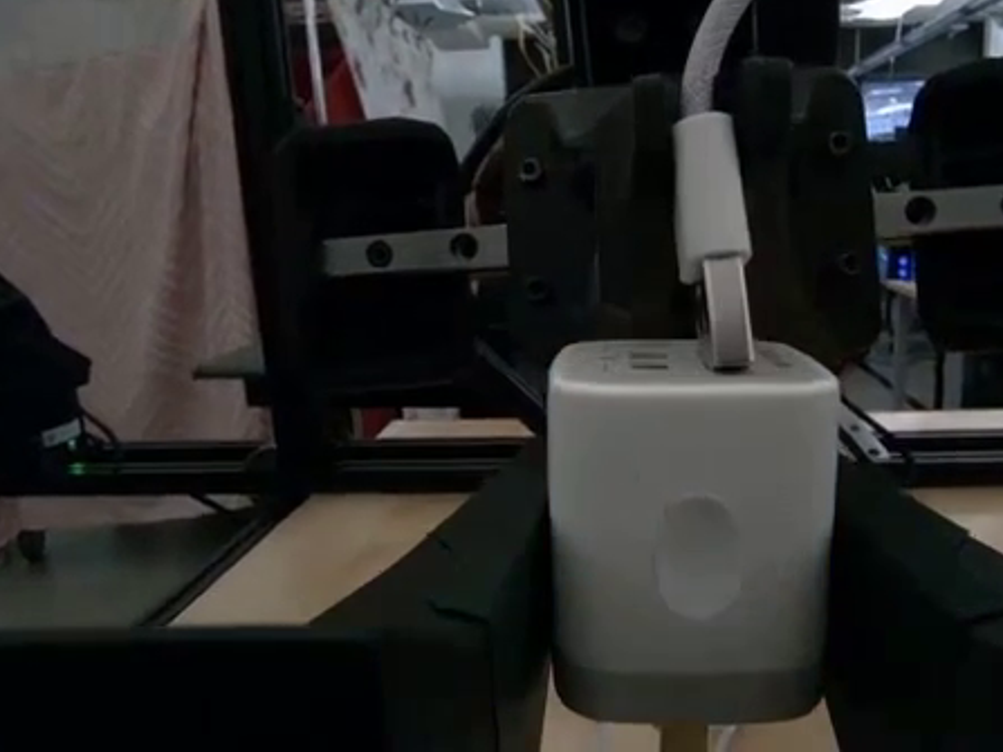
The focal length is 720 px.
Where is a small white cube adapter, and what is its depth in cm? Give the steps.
Location: (689, 447)
Edges: (552, 529), (830, 536)
Span in pixels = √((830 − 552)² + (536 − 529)²) = 278 px
True span ≈ 3.0 cm
Depth = focal length × true span / span in pixels = 720 × 3.0 / 278 = 7.8 cm
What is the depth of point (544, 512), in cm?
8.1
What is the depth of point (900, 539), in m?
0.07
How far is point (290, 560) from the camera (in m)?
0.46
